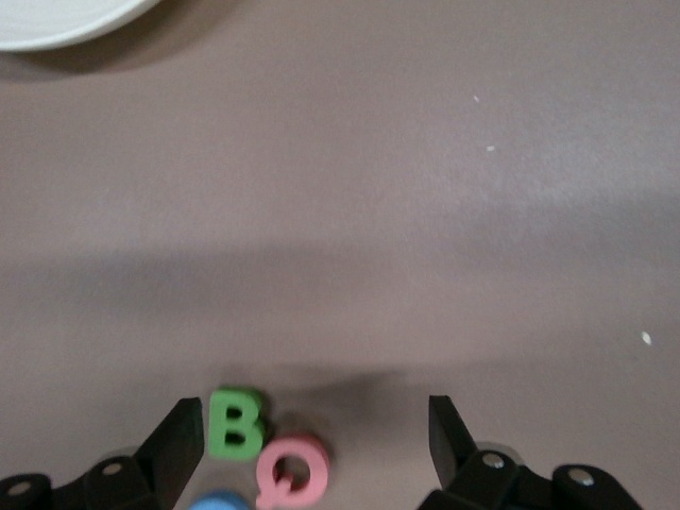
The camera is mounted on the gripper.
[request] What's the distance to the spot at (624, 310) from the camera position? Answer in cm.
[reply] approx. 17.9cm
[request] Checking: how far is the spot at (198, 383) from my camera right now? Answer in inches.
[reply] approx. 7.6in
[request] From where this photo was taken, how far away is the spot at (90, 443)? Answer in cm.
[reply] approx. 19.7cm
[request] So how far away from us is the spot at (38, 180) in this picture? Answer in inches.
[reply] approx. 7.4in
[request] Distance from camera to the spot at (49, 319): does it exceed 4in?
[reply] yep
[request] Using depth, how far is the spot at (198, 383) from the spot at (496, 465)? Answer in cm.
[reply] approx. 13.9cm
